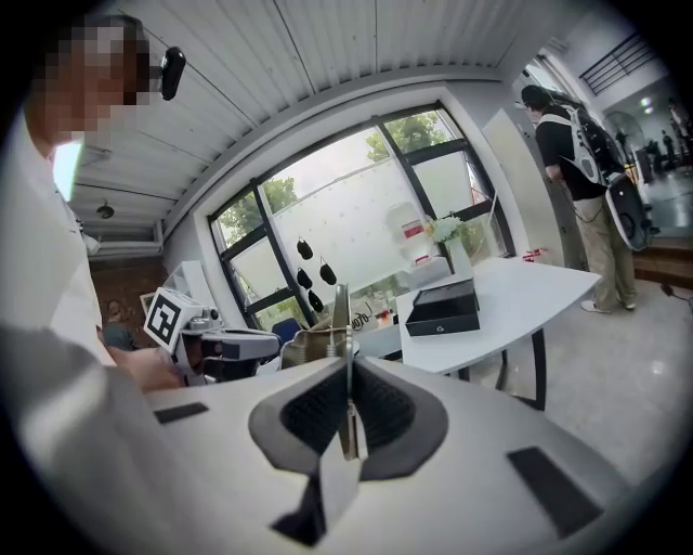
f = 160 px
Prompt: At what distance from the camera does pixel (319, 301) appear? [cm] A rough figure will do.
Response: About 191 cm from the camera.

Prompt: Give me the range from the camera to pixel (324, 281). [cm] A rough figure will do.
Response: I'd estimate 189 cm.

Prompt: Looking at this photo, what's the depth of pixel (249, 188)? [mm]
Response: Somewhere near 1842 mm.

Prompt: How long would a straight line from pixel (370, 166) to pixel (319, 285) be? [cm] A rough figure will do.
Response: Somewhere around 153 cm.

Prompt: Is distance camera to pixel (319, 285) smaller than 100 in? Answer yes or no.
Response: yes

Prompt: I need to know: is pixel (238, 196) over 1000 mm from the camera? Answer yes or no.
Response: yes

